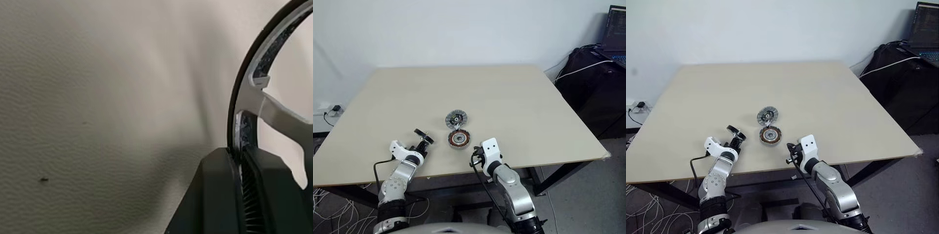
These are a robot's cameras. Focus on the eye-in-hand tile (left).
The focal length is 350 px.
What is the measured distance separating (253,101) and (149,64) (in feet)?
0.11

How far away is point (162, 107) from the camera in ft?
0.34

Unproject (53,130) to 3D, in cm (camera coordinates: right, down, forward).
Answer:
(-2.3, 0.3, 8.2)

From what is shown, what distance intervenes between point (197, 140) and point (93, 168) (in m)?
0.04

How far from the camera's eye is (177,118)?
0.11 m

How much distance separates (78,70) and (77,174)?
0.084 feet

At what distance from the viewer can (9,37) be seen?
0.08 m

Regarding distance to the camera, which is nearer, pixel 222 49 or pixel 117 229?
pixel 117 229

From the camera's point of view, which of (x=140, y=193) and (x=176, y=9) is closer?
(x=140, y=193)

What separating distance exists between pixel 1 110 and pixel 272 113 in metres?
0.06

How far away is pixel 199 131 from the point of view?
0.378ft

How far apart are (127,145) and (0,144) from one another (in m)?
0.03

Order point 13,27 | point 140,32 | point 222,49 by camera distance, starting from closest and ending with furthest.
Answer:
1. point 13,27
2. point 140,32
3. point 222,49

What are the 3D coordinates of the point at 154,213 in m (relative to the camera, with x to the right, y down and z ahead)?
(0.000, 0.026, 0.094)

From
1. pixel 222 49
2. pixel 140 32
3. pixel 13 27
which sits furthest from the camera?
pixel 222 49

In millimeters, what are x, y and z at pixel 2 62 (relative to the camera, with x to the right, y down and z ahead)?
(-32, -11, 78)

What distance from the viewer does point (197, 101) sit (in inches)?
4.67

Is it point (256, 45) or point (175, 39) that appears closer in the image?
point (256, 45)

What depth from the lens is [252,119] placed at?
0.323 ft

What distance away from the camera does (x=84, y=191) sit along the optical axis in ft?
0.27

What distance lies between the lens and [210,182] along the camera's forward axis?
75 mm

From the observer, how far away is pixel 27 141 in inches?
3.07

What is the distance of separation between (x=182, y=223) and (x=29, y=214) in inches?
1.25
